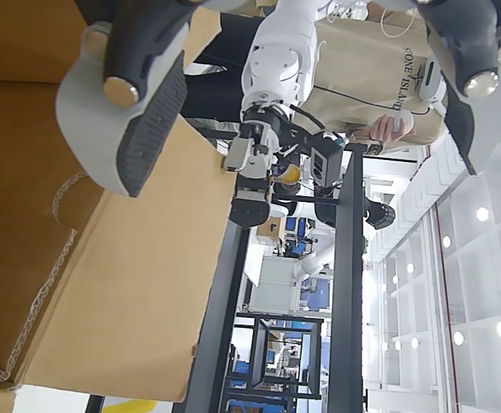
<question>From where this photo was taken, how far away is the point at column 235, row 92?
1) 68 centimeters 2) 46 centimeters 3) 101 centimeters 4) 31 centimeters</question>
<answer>3)</answer>
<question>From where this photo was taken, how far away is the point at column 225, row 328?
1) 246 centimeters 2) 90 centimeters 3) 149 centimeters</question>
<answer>2)</answer>
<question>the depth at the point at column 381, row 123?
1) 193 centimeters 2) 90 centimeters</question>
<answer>2)</answer>
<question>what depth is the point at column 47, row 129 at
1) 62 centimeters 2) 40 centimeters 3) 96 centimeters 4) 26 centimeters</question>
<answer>4)</answer>
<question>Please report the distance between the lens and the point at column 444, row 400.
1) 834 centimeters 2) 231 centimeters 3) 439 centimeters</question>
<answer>3)</answer>
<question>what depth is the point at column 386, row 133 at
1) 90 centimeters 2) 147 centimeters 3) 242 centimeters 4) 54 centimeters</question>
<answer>1)</answer>
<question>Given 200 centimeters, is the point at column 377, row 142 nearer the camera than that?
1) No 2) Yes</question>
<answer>2)</answer>
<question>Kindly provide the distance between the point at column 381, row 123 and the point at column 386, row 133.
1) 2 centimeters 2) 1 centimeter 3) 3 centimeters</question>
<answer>3)</answer>
